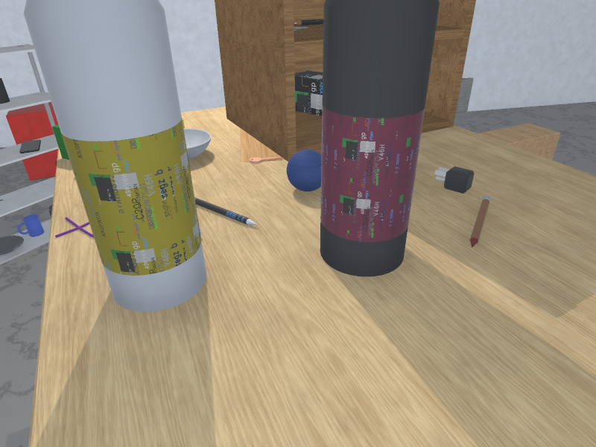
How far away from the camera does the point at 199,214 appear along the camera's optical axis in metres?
0.509

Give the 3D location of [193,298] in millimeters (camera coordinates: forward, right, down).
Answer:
(372, -96, 68)

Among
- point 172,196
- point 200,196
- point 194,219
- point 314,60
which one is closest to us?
point 172,196

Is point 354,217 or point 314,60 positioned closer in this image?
point 354,217

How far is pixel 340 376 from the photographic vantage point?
295mm

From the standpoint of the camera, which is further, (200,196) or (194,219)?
(200,196)

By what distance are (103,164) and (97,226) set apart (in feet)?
0.194

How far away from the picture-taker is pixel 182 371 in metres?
0.302

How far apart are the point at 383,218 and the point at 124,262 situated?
0.732 ft

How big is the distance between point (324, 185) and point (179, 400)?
21.4 cm

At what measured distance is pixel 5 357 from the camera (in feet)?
4.381

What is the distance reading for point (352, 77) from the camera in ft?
1.014

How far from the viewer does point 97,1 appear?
243 millimetres

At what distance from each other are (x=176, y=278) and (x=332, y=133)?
182 millimetres

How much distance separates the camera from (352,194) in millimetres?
356

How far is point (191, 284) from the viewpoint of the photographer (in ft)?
1.210

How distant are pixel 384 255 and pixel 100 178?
25.0 centimetres

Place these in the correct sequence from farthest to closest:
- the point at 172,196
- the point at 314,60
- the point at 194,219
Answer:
the point at 314,60, the point at 194,219, the point at 172,196

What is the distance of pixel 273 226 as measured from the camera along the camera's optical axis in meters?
0.481

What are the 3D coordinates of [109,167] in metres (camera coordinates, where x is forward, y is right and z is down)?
(0.289, -0.134, -0.040)

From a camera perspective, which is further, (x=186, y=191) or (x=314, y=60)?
(x=314, y=60)

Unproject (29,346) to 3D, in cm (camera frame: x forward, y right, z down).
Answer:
(137.8, -90.8, 41.4)

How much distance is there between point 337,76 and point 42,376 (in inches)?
12.41
